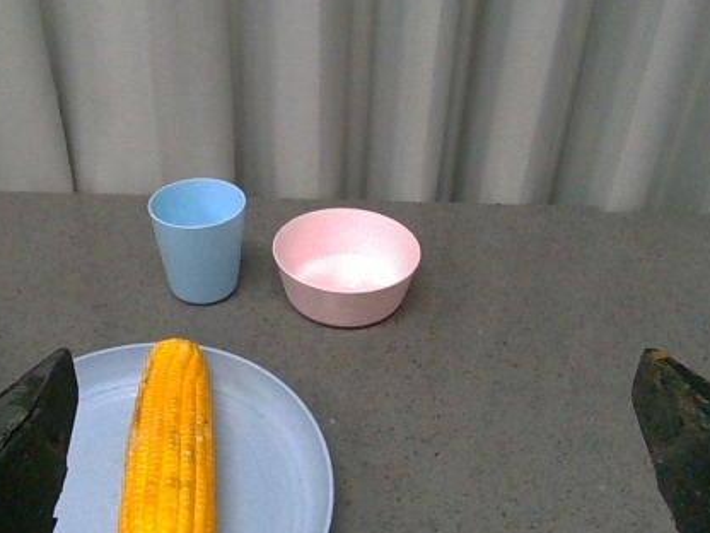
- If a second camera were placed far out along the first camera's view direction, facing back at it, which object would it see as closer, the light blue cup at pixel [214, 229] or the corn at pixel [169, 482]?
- The light blue cup.
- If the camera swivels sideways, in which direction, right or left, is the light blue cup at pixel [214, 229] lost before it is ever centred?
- Right.
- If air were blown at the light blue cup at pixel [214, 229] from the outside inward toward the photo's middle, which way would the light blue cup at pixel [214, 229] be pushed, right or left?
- Right.
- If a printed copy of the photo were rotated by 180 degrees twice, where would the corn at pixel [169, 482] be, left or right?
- Left.
